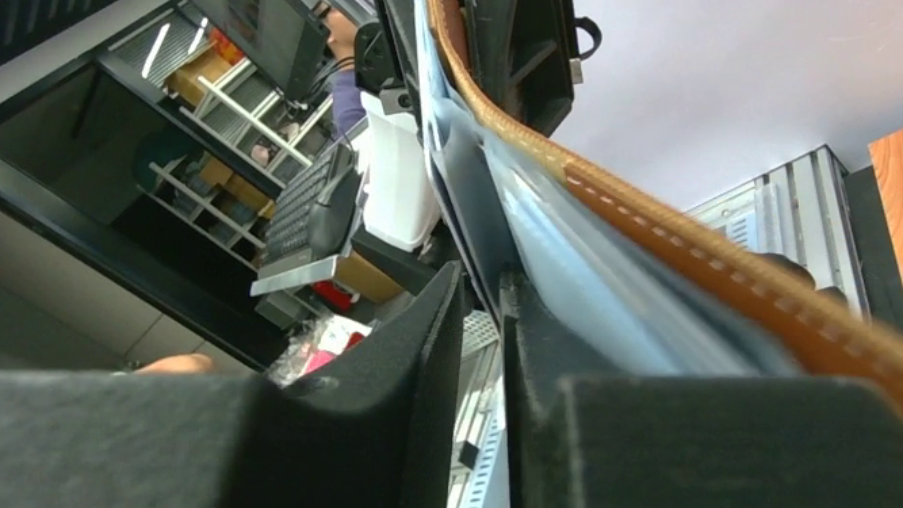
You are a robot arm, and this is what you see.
Question: How far back from the lens is the card holder near 841,346? No need to be exact.
Answer: Somewhere near 80 millimetres.

Question: how much left or right till im lined up with the card holder near 841,346
No need to be exact.
Answer: Approximately 52 millimetres right.

